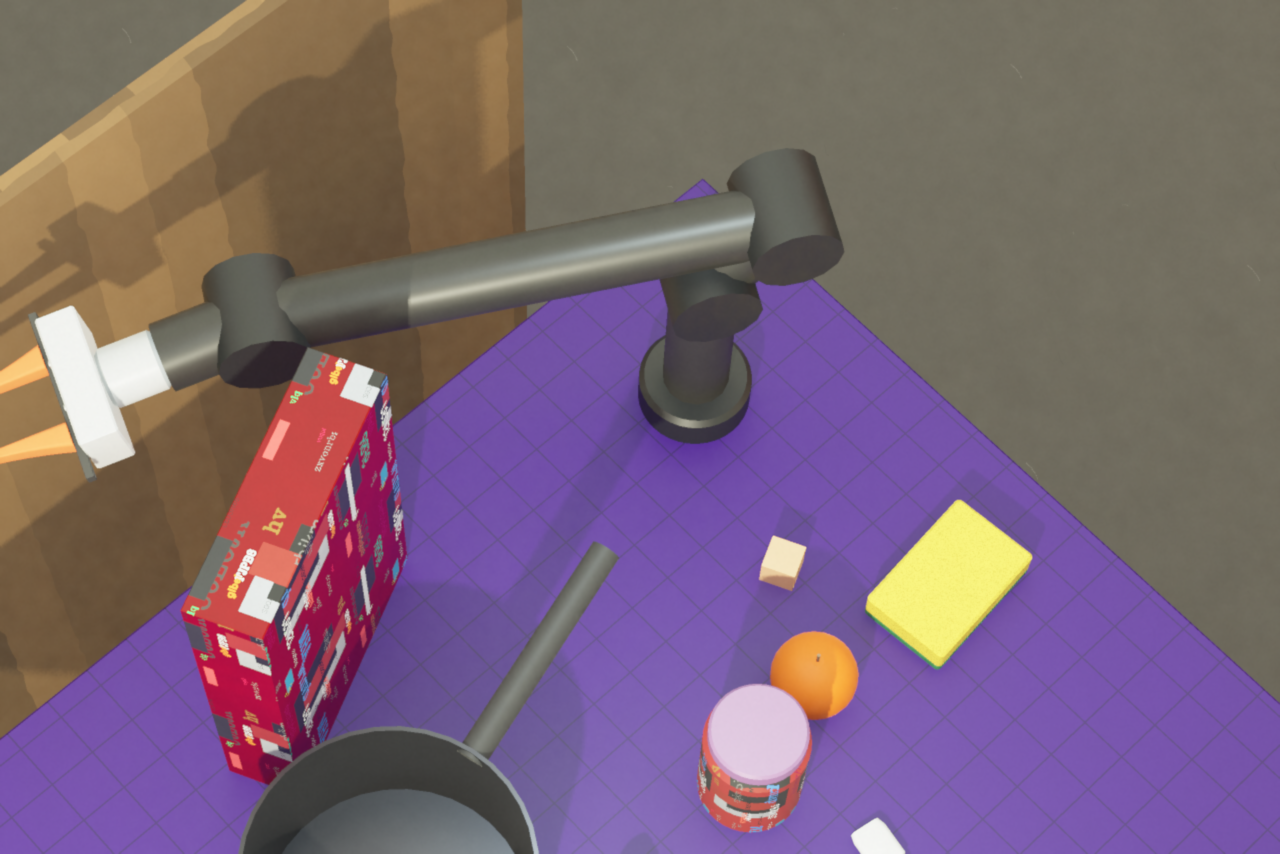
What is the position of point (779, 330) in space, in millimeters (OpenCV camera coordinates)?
(109, -75, 2146)

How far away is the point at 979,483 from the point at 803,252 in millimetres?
302

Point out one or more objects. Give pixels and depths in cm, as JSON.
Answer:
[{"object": "block", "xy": [782, 563], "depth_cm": 202.9}, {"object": "box", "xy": [300, 568], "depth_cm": 173.6}]

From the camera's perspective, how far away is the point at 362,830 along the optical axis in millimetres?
1950

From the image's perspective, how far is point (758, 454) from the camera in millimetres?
2097

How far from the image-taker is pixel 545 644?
188.2 centimetres

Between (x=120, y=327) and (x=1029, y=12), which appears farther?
(x=1029, y=12)

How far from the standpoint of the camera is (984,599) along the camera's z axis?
6.624 ft

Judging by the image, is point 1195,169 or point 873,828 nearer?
point 873,828

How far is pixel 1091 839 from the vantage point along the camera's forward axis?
1.967m

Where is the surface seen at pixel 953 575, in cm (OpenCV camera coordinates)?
(23.0, 10.9, 202.7)

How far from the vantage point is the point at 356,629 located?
6.422 feet

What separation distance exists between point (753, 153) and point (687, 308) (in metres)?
1.161

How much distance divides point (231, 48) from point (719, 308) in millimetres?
410

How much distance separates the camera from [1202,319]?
116.99 inches

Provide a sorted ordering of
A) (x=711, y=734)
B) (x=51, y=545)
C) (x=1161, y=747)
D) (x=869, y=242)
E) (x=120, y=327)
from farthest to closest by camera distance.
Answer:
1. (x=869, y=242)
2. (x=51, y=545)
3. (x=120, y=327)
4. (x=1161, y=747)
5. (x=711, y=734)

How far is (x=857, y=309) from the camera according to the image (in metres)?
2.965

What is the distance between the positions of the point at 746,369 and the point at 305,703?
1.446ft
